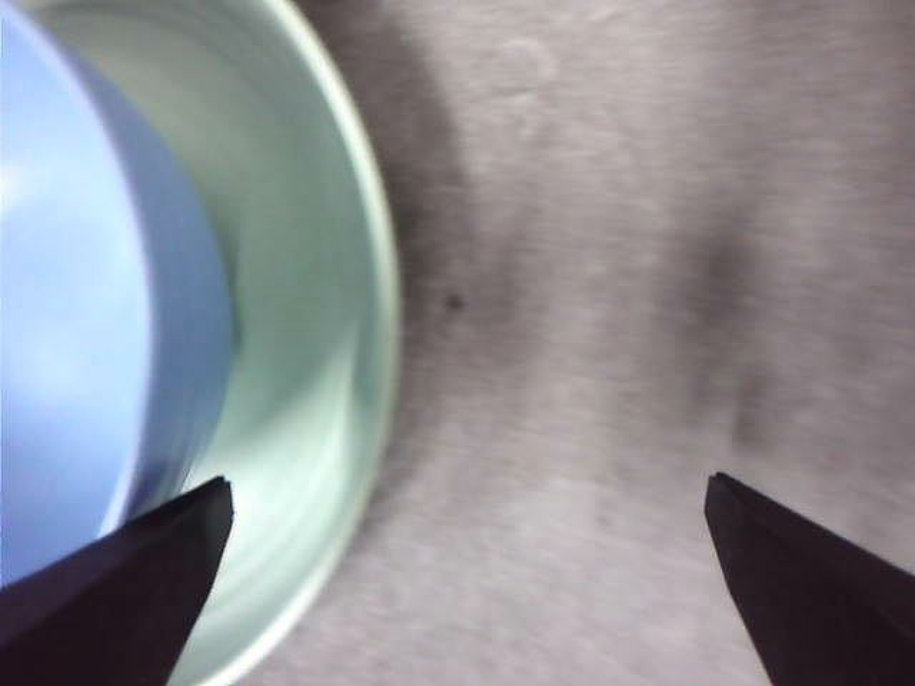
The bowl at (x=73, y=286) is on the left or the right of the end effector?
left
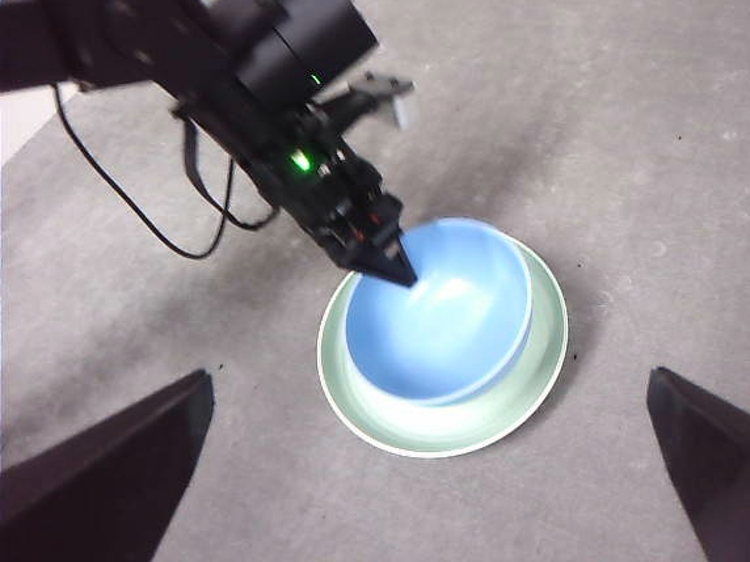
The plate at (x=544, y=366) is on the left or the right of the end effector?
right
